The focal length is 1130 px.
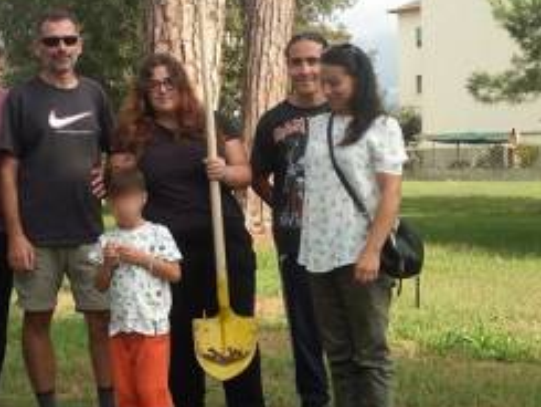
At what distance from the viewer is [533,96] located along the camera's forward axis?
2691 cm

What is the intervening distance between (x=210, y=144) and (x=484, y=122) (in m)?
59.6

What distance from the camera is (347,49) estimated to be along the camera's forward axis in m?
4.34

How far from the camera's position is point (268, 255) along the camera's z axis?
13.0 meters

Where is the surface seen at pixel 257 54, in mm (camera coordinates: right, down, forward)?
(-146, -1636, 12437)

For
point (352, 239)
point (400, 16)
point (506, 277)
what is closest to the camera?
point (352, 239)

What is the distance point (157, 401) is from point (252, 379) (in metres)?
0.63

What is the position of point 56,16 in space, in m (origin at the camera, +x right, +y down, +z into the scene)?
(-0.89, -0.78, 4.61)

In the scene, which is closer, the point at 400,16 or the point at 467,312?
the point at 467,312

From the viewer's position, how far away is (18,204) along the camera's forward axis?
458 cm

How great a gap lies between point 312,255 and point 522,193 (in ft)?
103

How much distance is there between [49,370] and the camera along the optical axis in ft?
15.7

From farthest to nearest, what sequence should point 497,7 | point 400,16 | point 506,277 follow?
point 400,16, point 497,7, point 506,277

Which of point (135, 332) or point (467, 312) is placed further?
point (467, 312)

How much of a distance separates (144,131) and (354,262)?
1.02 m

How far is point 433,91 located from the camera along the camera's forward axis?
65239 mm

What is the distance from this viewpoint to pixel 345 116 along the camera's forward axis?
4.40m

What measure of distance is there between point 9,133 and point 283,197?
3.91ft

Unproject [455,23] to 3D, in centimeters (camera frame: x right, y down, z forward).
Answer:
(1009, -991, 6354)

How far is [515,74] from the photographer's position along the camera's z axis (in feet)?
88.0

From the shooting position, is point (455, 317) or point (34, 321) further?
point (455, 317)

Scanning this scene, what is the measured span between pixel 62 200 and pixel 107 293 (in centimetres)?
42

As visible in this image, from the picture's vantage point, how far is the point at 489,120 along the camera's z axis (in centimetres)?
6241
